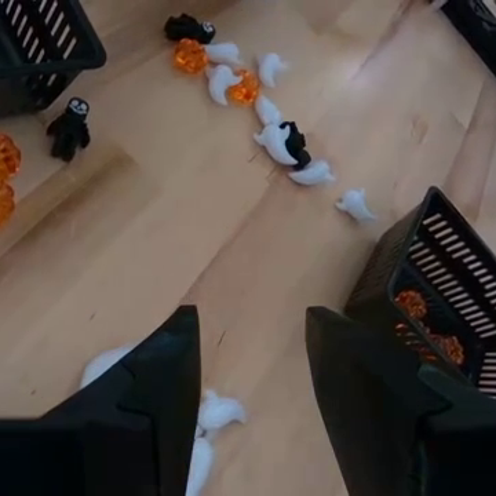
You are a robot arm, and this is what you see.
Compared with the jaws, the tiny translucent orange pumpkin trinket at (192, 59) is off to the left.
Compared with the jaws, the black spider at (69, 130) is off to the left.
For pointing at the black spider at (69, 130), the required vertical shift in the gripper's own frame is up.
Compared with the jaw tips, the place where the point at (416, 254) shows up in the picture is higher.
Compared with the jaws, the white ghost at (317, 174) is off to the right.
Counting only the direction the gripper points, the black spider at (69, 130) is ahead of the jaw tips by 14 centimetres.
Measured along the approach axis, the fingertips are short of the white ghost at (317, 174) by 22 centimetres.
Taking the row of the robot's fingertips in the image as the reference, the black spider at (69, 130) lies above it.
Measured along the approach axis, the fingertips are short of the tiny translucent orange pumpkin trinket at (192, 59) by 23 centimetres.
